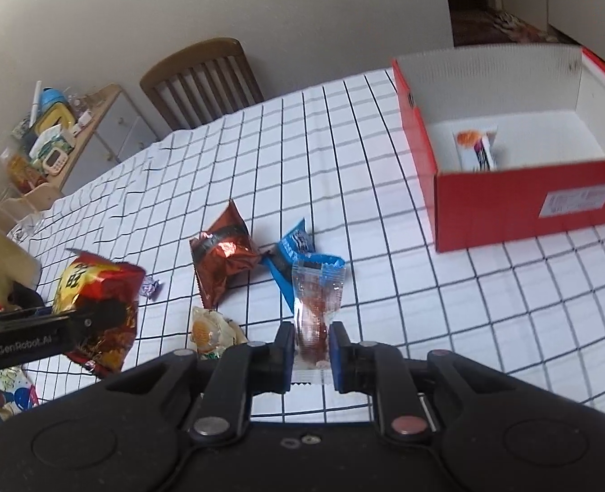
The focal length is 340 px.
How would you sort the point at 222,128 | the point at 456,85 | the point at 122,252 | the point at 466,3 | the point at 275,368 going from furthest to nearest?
the point at 466,3 > the point at 222,128 > the point at 122,252 > the point at 456,85 > the point at 275,368

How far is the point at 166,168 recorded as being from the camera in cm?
55.4

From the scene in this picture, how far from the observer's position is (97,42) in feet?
2.88

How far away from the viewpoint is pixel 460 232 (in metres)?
0.27

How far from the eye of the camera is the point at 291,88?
1171 millimetres

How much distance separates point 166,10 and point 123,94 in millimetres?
366

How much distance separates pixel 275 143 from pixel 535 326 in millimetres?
410

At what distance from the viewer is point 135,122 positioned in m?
1.11

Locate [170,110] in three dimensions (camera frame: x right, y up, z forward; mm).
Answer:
(-510, 522, 1142)

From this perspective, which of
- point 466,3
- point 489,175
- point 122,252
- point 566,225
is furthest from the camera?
point 466,3

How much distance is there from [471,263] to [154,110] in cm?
127.8

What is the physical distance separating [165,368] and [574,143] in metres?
0.47

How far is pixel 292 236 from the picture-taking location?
32.1 cm

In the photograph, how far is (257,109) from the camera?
557 millimetres

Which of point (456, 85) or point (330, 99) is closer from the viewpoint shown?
point (456, 85)

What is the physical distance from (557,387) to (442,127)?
32.7cm

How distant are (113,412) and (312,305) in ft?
0.28

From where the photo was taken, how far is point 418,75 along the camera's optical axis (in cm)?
33.9

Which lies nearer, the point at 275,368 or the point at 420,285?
the point at 275,368

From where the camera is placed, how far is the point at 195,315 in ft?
1.04

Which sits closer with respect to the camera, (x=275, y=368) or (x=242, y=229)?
(x=275, y=368)

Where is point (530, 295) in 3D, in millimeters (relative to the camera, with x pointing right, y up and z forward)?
(198, -43, 240)

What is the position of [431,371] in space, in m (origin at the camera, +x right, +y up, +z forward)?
(0.035, -0.034, 0.082)
